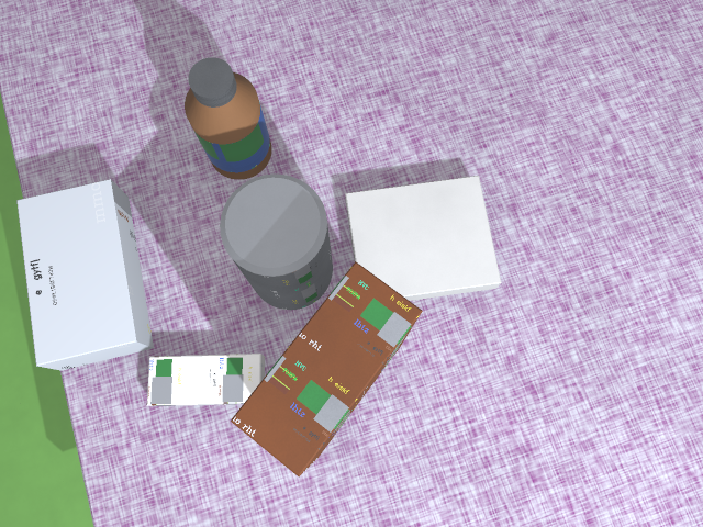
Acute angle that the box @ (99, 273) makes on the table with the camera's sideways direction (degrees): 76°
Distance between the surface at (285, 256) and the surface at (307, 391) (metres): 0.09 m
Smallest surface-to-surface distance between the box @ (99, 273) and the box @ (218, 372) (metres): 0.01 m
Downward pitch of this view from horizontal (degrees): 75°
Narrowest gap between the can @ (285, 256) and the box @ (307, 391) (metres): 0.03 m
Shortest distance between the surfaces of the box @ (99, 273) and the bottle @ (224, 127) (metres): 0.07 m
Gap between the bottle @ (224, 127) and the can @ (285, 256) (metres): 0.05 m
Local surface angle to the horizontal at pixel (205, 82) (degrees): 0°
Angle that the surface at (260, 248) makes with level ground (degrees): 0°
